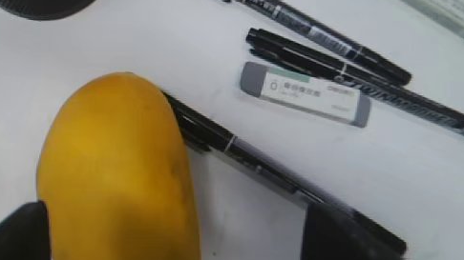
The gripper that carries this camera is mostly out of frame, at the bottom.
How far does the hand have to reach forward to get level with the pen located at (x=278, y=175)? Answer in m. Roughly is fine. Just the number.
0.10
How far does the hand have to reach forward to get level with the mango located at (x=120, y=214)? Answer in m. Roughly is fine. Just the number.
0.03
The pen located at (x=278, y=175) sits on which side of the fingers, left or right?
right
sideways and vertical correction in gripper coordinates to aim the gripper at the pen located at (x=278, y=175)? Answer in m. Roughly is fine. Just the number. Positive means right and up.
[0.05, -0.03]
